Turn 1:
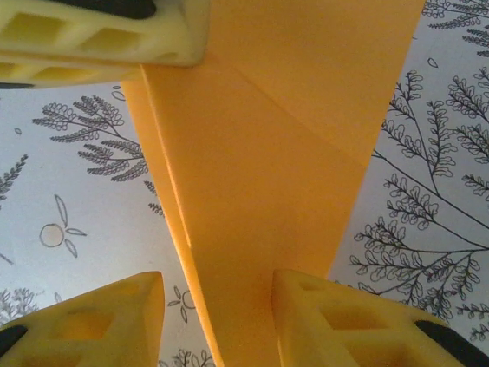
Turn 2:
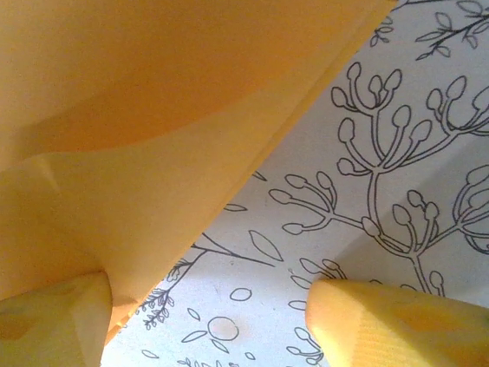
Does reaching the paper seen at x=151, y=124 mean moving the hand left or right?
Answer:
left
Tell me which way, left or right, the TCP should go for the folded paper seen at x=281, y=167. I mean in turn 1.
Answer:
right
